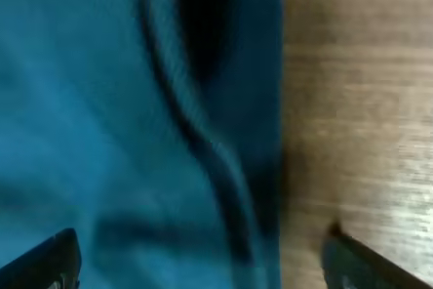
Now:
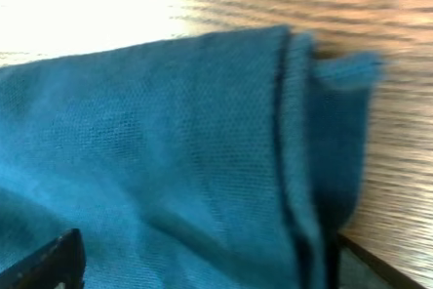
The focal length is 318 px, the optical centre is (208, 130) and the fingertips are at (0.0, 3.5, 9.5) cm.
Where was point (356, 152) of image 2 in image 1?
[275, 51]
